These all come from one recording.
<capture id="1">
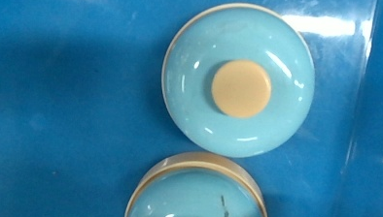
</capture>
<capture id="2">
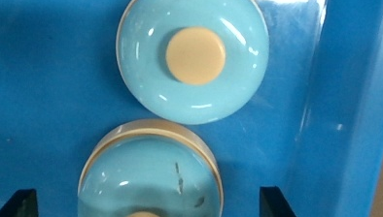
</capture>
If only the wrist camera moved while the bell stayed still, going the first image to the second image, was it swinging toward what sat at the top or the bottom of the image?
the bottom
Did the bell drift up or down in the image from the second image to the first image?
down
